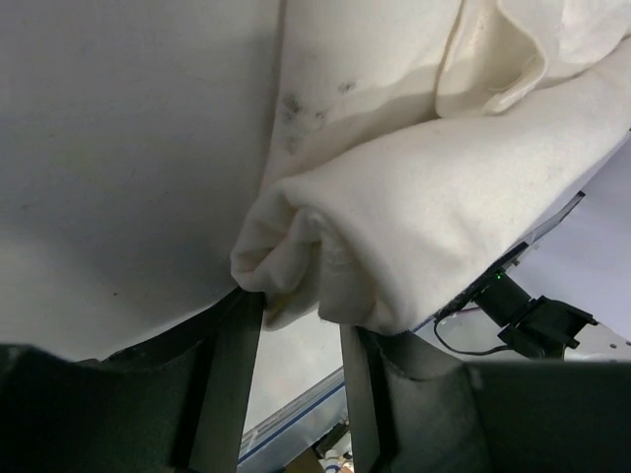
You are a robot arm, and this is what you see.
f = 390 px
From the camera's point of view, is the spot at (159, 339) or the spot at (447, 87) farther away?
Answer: The spot at (447, 87).
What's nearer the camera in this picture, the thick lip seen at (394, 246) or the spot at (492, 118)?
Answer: The thick lip seen at (394, 246).
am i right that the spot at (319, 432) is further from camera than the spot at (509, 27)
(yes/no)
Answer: Yes.
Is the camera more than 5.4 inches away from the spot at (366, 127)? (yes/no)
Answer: No.
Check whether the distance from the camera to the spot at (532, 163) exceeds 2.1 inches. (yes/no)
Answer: Yes.
